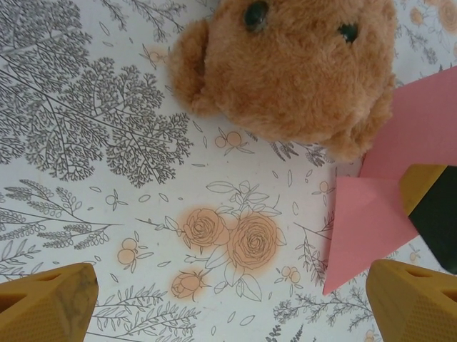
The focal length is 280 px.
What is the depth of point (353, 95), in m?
0.148
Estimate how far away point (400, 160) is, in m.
0.213
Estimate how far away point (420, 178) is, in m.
0.169
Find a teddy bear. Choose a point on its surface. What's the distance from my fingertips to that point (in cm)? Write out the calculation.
Where the fingertips would meet: pixel (231, 275), depth ≈ 9.3 cm
Teddy bear: pixel (285, 64), depth ≈ 14.1 cm
Forward = object depth - fingertip depth = 14.1 - 9.3 = 4.8 cm
Right of the fingertips ≈ 2.9 cm
Down from the fingertips ≈ -8.9 cm
Straight-line distance = √(forward² + right² + down²) = √(4.8² + 2.9² + (-8.9)²) = 10.5 cm
